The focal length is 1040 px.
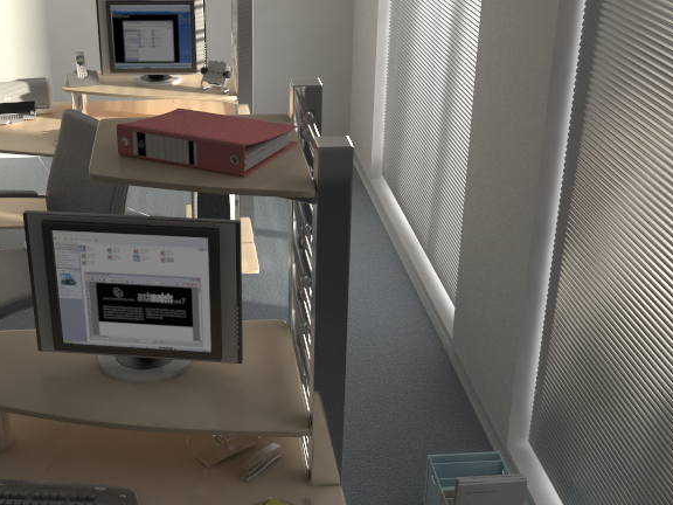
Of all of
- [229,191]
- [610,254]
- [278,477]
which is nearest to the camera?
[229,191]

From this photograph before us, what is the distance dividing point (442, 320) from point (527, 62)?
1.55m

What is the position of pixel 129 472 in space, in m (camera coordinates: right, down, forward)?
(-0.50, 0.53, 2.45)

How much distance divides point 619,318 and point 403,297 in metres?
2.09

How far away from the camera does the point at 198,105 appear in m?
5.29

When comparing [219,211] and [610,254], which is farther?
[219,211]

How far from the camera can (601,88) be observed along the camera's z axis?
303 centimetres

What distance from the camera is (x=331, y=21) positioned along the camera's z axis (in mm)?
6698

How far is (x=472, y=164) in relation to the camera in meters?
4.12

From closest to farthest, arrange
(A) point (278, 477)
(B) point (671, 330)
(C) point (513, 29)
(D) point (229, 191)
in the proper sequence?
1. (D) point (229, 191)
2. (A) point (278, 477)
3. (B) point (671, 330)
4. (C) point (513, 29)

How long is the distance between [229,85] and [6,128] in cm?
109

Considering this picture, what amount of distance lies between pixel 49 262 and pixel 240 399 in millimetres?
563

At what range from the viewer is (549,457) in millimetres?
3553

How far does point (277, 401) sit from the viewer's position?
97.2 inches

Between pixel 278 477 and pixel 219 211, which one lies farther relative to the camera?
pixel 219 211

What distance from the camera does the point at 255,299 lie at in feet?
16.1

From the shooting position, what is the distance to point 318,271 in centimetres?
220

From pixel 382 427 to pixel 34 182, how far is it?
10.7 feet

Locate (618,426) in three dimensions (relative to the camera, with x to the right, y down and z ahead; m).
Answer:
(0.79, 0.49, 2.99)

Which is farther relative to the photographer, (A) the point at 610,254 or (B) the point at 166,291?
(A) the point at 610,254

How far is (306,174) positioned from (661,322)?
3.53 feet

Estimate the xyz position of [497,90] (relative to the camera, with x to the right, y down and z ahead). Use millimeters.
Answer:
(570, -577, 3773)

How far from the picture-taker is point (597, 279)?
3.11m
